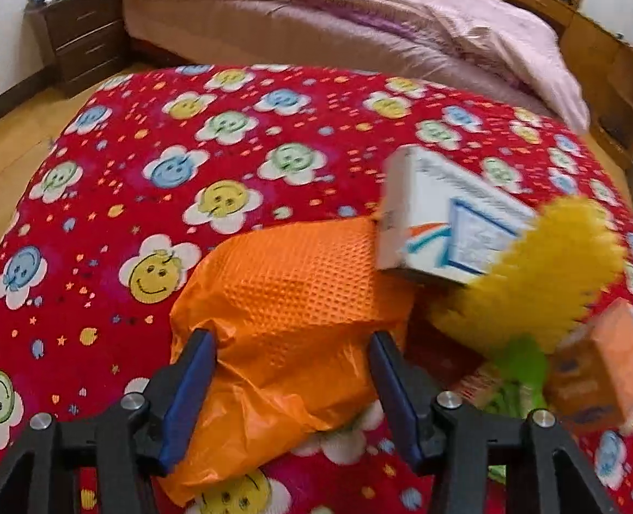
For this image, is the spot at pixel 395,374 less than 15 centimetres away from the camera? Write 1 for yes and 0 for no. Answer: 1
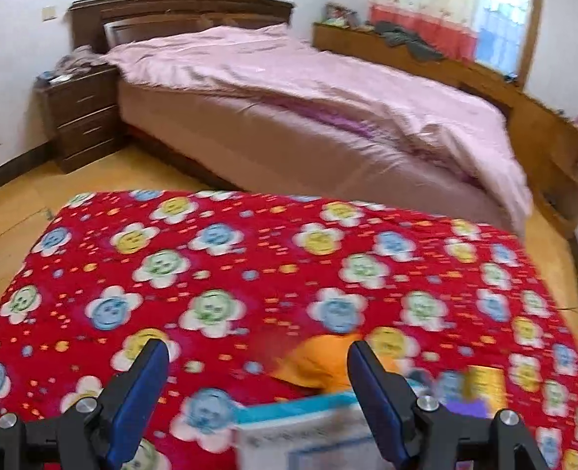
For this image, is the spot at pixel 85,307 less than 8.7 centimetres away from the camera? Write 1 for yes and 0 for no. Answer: 0
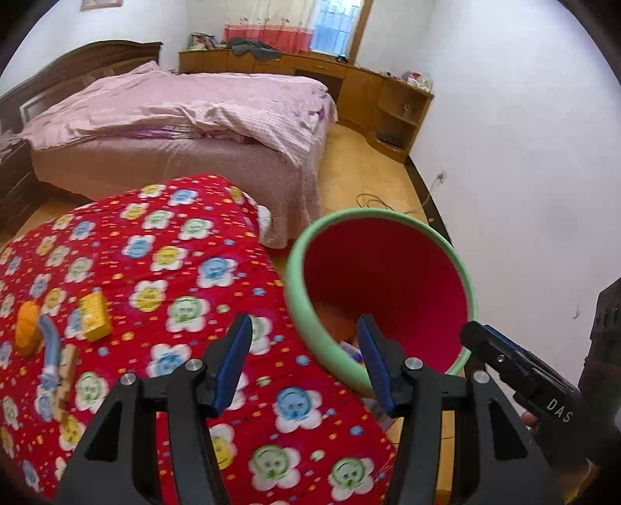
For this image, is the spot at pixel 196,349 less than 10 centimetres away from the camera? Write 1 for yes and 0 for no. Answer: 0
